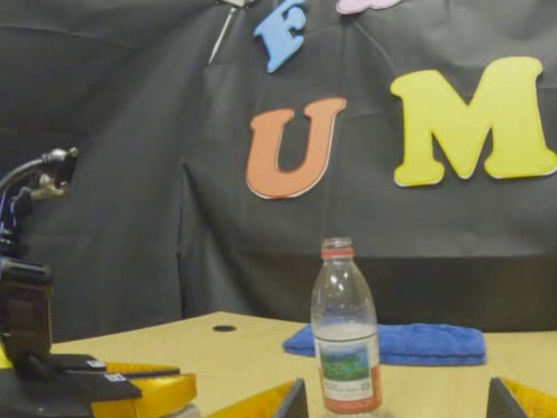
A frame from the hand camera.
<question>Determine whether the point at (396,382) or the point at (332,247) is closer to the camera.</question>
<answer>Pretty sure it's the point at (332,247).</answer>
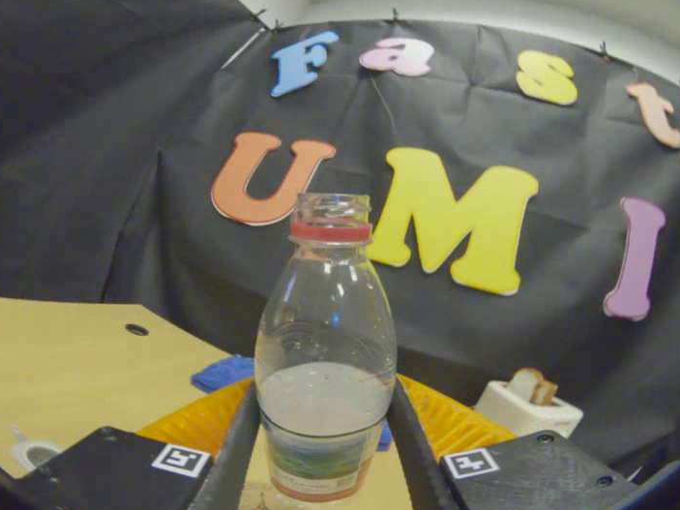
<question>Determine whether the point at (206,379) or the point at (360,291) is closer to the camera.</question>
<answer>Pretty sure it's the point at (360,291).</answer>
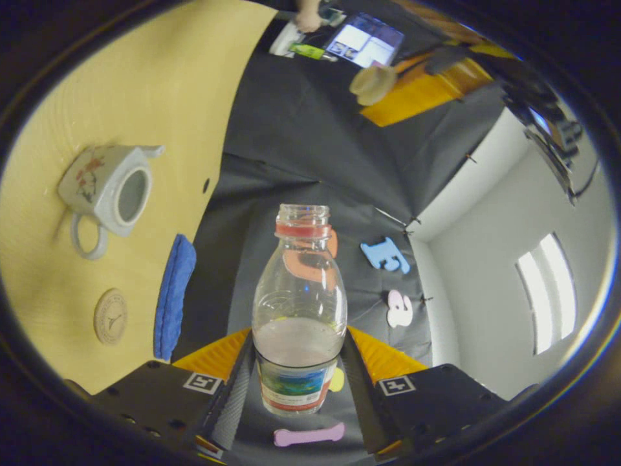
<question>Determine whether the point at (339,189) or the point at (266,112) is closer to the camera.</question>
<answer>Pretty sure it's the point at (266,112).</answer>
